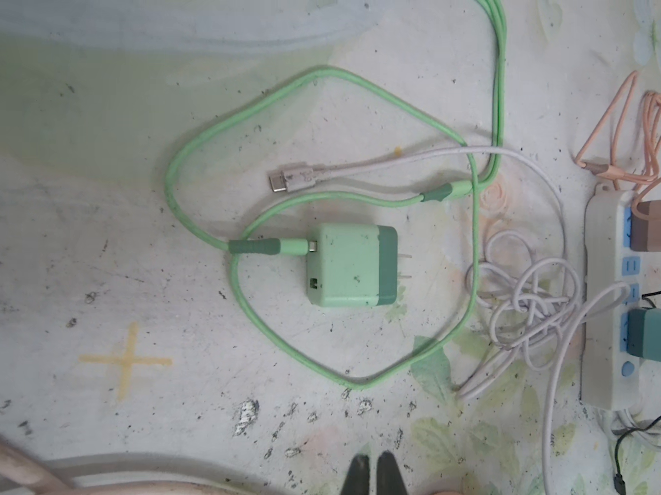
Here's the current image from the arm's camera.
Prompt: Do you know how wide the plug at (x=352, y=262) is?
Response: roughly 4.8 centimetres

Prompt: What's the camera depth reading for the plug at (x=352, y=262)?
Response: roughly 17.1 centimetres

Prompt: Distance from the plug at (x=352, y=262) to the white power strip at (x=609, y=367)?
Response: roughly 27.6 centimetres

